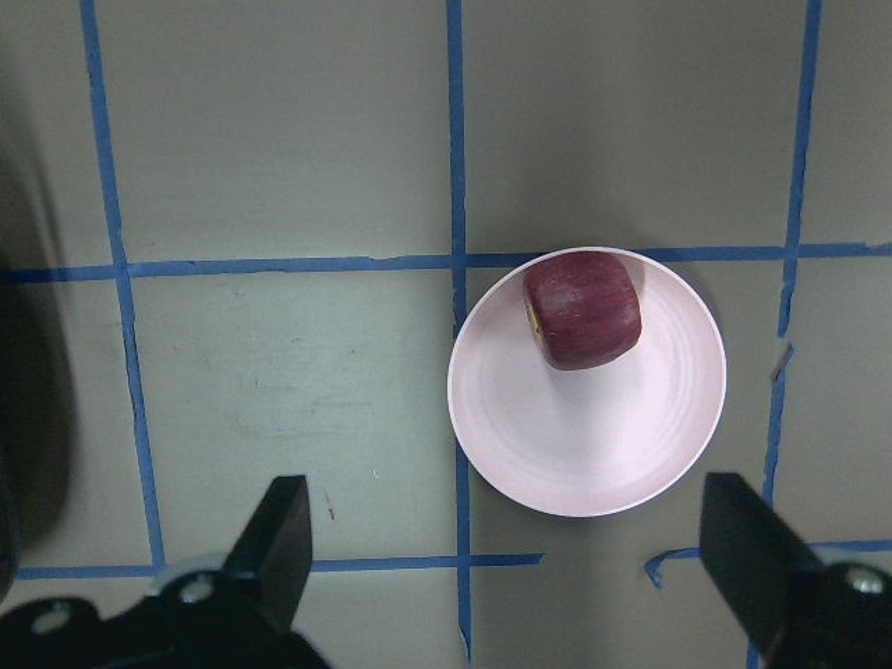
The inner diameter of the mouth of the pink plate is 18.8 centimeters.
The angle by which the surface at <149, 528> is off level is 0°.
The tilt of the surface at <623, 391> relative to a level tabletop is 1°.
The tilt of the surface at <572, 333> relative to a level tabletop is 9°.
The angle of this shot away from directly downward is 12°.
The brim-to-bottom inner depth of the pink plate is 2.2 centimeters.
